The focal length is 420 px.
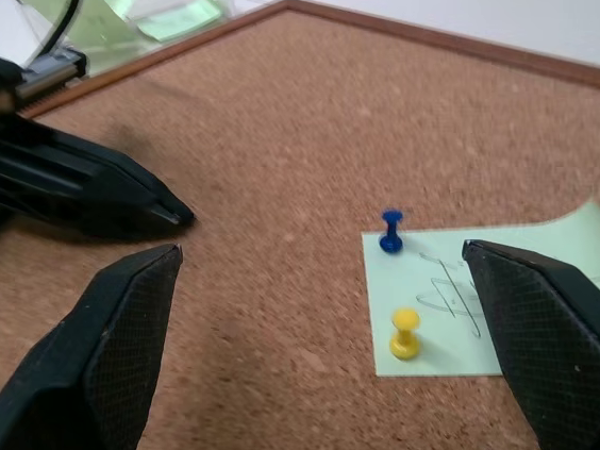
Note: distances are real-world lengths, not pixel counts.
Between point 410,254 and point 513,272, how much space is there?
53 mm

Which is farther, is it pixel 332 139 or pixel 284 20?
pixel 284 20

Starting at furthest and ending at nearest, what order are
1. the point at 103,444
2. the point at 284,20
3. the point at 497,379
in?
the point at 284,20 → the point at 497,379 → the point at 103,444

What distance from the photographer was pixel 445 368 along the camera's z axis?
0.110m

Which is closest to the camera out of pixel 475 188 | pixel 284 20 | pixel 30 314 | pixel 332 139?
pixel 30 314

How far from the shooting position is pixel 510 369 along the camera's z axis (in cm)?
8.6

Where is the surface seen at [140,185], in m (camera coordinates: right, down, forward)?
(-0.056, -0.014, 0.144)

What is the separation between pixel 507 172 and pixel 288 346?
4.27 inches

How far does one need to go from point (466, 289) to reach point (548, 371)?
2.11 inches

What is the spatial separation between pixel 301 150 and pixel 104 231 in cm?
8.7

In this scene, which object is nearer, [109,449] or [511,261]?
[109,449]

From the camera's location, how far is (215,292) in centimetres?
13.3

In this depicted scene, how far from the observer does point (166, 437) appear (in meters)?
0.102

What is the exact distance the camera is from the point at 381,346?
0.116 m

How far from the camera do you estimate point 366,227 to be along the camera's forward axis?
148 millimetres

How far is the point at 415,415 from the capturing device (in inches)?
4.04

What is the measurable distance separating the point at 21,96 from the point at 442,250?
161mm

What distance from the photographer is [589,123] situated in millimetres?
182

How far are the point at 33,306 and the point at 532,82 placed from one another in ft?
0.783

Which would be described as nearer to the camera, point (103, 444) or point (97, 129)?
point (103, 444)

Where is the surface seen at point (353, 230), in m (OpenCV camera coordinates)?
(0.019, 0.002, 0.148)

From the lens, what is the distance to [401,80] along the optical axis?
0.223 m

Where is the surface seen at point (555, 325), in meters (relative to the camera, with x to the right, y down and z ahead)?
(0.043, 0.017, 0.072)
